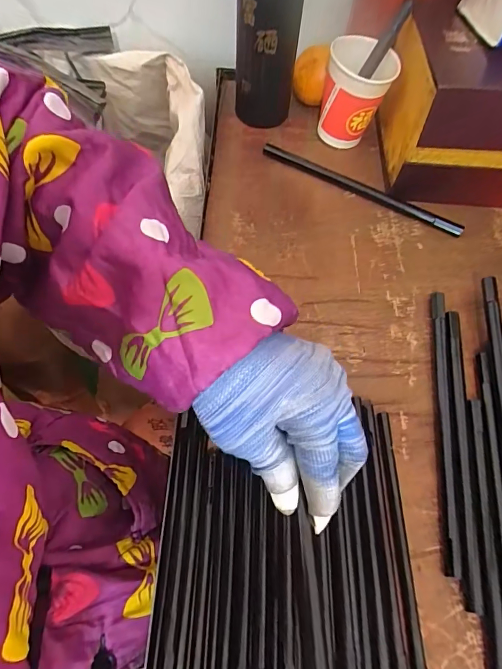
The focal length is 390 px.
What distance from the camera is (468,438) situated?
311 mm

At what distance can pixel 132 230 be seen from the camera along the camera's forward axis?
0.197m

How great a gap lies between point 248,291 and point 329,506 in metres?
0.116

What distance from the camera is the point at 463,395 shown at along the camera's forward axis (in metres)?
0.326

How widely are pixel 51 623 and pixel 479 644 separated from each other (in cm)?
28.1

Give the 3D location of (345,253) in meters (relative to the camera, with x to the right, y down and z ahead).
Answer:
(0.095, -0.082, 0.394)

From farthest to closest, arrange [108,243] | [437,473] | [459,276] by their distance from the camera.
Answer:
[459,276] > [437,473] > [108,243]

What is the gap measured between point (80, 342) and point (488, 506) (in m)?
0.311

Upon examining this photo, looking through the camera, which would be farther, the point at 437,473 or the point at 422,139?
the point at 422,139

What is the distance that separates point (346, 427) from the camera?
20.1cm

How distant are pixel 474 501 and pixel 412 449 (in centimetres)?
5.4

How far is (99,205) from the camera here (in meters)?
0.210

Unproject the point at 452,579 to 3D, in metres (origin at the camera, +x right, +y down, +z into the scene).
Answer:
(0.139, 0.169, 0.270)

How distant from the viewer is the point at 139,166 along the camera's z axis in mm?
221

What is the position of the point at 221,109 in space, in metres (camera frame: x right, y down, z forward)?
(-0.036, -0.278, 0.482)

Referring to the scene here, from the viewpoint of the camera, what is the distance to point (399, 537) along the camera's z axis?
280 mm

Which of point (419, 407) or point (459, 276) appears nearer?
point (419, 407)

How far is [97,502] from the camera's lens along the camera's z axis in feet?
1.072

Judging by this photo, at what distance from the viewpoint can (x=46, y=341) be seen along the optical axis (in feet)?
1.650

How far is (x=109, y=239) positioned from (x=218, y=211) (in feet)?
0.756

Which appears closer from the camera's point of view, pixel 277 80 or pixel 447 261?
pixel 447 261

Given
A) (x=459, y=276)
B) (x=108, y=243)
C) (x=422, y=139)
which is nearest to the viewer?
(x=108, y=243)

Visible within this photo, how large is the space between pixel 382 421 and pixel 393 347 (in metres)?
0.071
